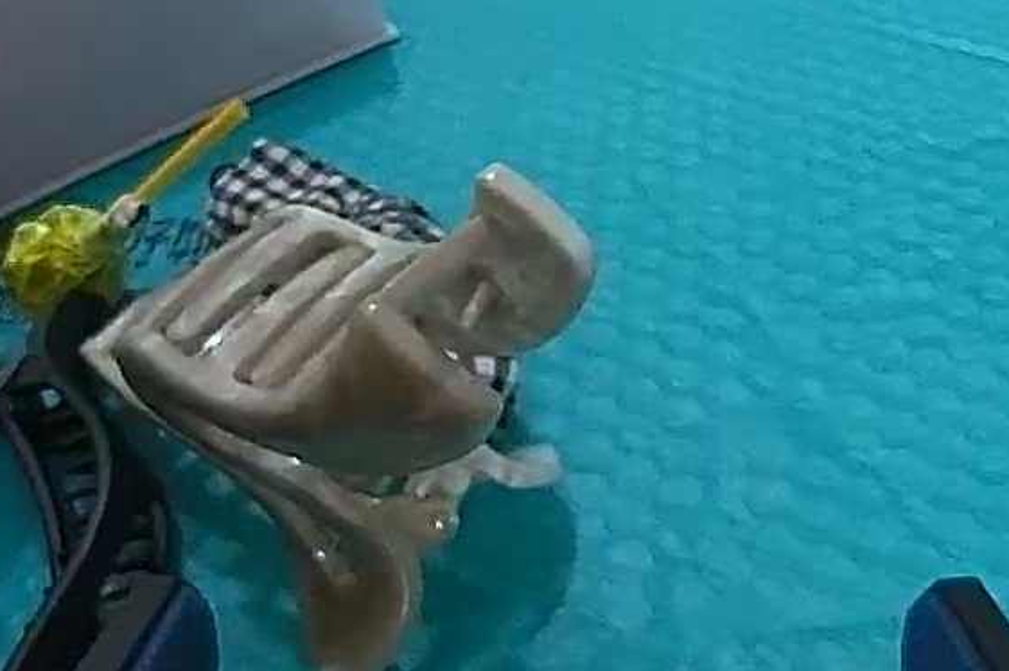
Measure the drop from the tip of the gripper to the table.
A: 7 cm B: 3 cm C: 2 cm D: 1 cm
B: 3 cm
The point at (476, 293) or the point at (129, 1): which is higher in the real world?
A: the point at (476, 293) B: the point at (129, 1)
A: the point at (476, 293)
